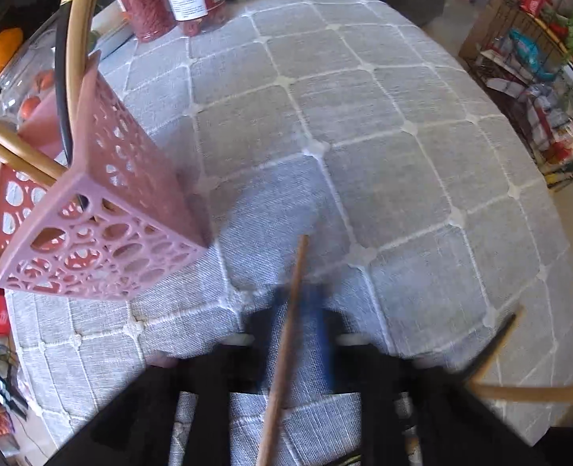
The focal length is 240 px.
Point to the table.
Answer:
(376, 132)

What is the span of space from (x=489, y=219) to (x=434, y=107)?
9.8cm

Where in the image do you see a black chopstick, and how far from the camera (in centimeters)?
[491,347], 10.3 centimeters

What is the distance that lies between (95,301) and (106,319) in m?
0.02

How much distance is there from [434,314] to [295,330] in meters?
0.08

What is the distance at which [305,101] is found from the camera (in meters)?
0.16

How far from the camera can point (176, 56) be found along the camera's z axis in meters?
0.18

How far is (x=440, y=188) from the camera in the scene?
135mm

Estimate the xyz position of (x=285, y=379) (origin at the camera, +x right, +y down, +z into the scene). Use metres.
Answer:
(-0.001, 0.078, 0.114)

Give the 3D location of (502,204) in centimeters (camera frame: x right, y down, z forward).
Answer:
(16.0, -2.1, 12.8)

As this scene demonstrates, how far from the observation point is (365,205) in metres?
0.14

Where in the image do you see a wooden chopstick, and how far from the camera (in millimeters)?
(287, 343), 118 millimeters

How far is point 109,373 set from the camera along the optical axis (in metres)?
0.12

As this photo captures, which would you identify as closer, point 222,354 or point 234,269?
point 222,354

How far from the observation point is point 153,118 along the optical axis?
16.4cm

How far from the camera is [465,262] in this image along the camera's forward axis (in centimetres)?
12.2

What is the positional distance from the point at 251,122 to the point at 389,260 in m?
0.13

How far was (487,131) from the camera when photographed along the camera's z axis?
0.14 m

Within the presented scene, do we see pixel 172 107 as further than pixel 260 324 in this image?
Yes

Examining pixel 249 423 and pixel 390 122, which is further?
pixel 390 122

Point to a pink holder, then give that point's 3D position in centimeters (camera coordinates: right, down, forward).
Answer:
(98, 228), at (-6.0, -0.2, 6.1)
